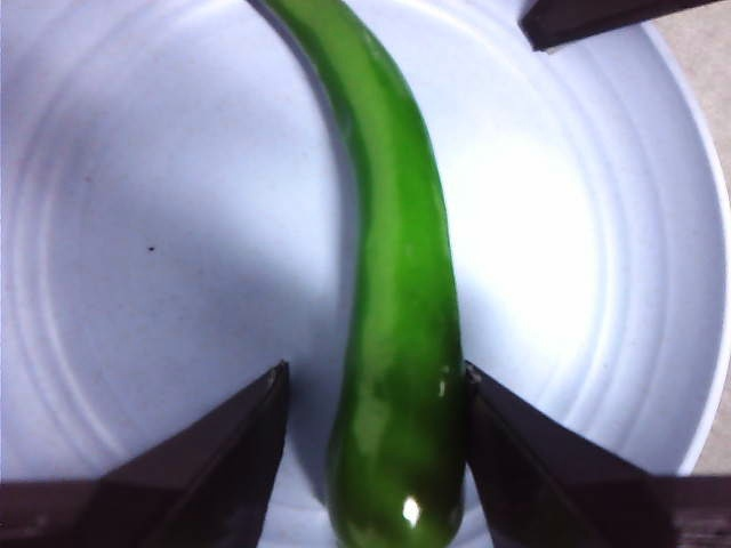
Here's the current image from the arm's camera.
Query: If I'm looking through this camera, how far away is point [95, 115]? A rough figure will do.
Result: 14 cm
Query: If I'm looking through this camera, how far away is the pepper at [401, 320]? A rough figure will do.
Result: 12 cm
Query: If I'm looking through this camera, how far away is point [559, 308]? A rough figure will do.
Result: 16 cm
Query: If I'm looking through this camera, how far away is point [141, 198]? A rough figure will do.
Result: 14 cm
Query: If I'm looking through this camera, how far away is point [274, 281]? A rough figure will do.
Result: 14 cm
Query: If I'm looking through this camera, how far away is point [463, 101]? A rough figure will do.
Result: 16 cm
